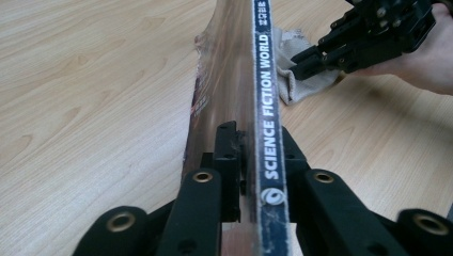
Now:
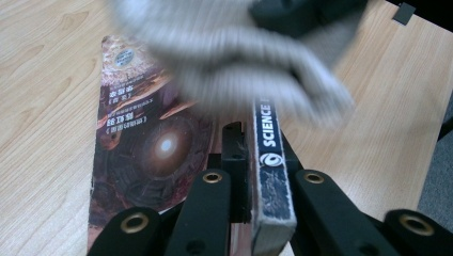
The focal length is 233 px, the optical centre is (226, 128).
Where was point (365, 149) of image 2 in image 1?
[393, 180]
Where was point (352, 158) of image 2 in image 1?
[380, 185]
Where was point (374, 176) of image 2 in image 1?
[399, 205]
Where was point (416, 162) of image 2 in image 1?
[440, 201]
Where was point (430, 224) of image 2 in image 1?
on the gripper
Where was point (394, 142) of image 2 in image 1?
[421, 179]
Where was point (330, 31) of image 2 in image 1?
moved
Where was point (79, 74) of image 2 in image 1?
[152, 68]
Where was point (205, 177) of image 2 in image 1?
on the gripper
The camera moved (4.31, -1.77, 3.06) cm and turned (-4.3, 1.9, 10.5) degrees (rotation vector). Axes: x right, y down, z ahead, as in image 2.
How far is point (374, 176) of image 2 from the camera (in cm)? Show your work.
Match in image 1: (399, 205)
Lens distortion: small
With the camera's turn undone = (399, 205) rotated by (4.3, -1.9, -10.5) degrees = (394, 154)
Parallax in y = 154 - 176 = -22 px
Pixels from centre = 154 - 128 = 26 px
Depth = (focal length * move down - pixels from centre * move ahead) / parallax = (233 * (-1.77) - 26 * 3.06) / (-22) = (-412.41 - 79.56) / (-22) = -491.97 / (-22) = 22.4 cm
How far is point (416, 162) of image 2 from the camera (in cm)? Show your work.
Match in image 1: (440, 201)
Lens distortion: small
With the camera's turn undone = (440, 201) rotated by (4.3, -1.9, -10.5) degrees = (431, 143)
Parallax in y = 143 - 162 = -19 px
Pixels from centre = 143 - 128 = 15 px
Depth = (focal length * move down - pixels from centre * move ahead) / parallax = (233 * (-1.77) - 15 * 3.06) / (-19) = (-412.41 - 45.9) / (-19) = -458.31 / (-19) = 24.1 cm
